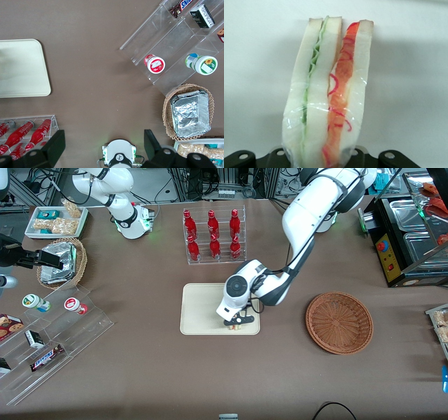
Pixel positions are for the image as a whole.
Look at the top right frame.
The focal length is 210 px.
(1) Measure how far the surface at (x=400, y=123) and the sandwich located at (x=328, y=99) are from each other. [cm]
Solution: About 12.1 cm.
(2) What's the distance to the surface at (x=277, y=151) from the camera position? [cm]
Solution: About 12.4 cm.
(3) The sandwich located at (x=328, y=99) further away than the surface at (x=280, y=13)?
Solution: No.
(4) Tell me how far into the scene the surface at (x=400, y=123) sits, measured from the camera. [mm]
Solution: About 211 mm.
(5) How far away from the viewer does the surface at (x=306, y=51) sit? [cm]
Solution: About 13.2 cm.
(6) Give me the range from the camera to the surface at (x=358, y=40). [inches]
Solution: About 5.2 in.
